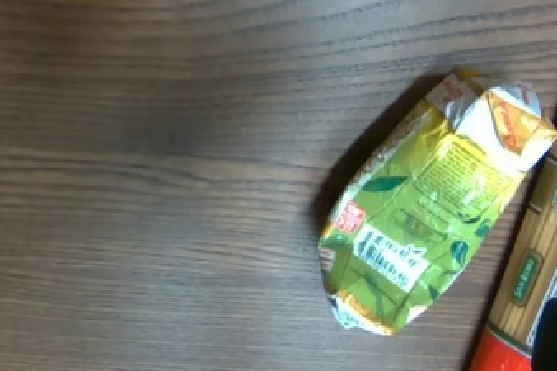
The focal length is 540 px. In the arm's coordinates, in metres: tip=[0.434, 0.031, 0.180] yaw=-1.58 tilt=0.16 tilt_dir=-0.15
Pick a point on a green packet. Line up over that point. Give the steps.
Green packet: pixel (430, 188)
Spot straight below the gripper: (236, 94)
Error right in the image: about 0.088 m
Error up in the image: about -0.033 m
Image right, in the arm's axes = (cos(yaw), sin(yaw)) = (cos(-1.58), sin(-1.58)) = (-0.009, -1.000)
Image up, in the arm's axes = (-sin(yaw), cos(yaw)) = (1.000, -0.009)
Move = error right * image right + error up * image up = 0.088 * (-0.009, -1.000) + (-0.033) * (1.000, -0.009) = (-0.034, -0.088) m
New position = tip + move = (0.434, 0.031) + (-0.034, -0.088) = (0.400, -0.057) m
Distance to move = sqrt((-0.034)^2 + (-0.088)^2) = 0.094 m
Lined up to begin with (within 0.02 m)? 0.094 >= 0.02, so no
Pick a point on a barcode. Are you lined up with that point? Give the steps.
Barcode: pixel (394, 259)
Spot straight below the gripper: (236, 94)
Error right in the image: about 0.078 m
Error up in the image: about -0.073 m
Image right, in the arm's axes = (cos(yaw), sin(yaw)) = (cos(-1.58), sin(-1.58)) = (-0.009, -1.000)
Image up, in the arm's axes = (-sin(yaw), cos(yaw)) = (1.000, -0.009)
Move = error right * image right + error up * image up = 0.078 * (-0.009, -1.000) + (-0.073) * (1.000, -0.009) = (-0.074, -0.077) m
New position = tip + move = (0.434, 0.031) + (-0.074, -0.077) = (0.360, -0.046) m
Distance to move = sqrt((-0.074)^2 + (-0.077)^2) = 0.107 m
Lined up (within 0.02 m)? 0.107 >= 0.02, so no
